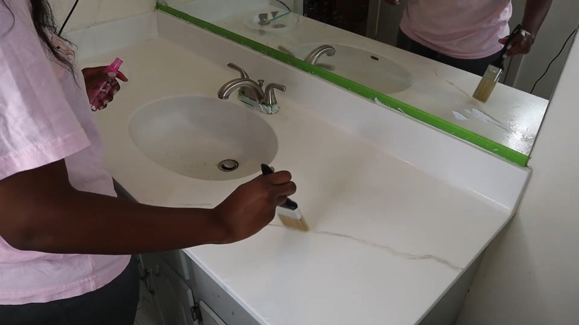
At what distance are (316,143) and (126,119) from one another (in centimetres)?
52

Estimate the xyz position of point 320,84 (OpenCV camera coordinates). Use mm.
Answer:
(78, -197, 1062)

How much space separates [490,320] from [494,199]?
1.06ft

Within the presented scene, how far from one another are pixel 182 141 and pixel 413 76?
692 mm

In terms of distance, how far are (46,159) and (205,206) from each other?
17.4 inches

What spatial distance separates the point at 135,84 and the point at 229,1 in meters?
0.41

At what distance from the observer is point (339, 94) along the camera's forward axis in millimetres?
1025

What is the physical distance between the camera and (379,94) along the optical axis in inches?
37.8

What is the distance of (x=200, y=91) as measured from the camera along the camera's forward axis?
125cm

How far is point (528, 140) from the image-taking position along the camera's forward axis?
77 cm

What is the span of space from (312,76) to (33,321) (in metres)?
0.79

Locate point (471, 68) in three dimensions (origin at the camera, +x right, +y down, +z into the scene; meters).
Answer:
(0.38, -0.19, 0.87)

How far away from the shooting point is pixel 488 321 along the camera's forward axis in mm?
972

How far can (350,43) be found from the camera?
1072mm

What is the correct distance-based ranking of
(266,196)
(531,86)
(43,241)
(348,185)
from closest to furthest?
(43,241) → (266,196) → (531,86) → (348,185)

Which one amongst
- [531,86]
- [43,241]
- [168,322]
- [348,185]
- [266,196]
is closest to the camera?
[43,241]

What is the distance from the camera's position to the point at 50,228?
43cm

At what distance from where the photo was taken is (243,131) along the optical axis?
47.8 inches

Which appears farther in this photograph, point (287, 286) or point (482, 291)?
point (482, 291)

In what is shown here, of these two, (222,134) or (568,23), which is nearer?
(568,23)

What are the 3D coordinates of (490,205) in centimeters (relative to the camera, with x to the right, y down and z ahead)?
(40, 9, 83)

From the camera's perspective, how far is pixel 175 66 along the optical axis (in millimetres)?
1371

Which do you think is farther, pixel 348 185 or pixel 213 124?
pixel 213 124
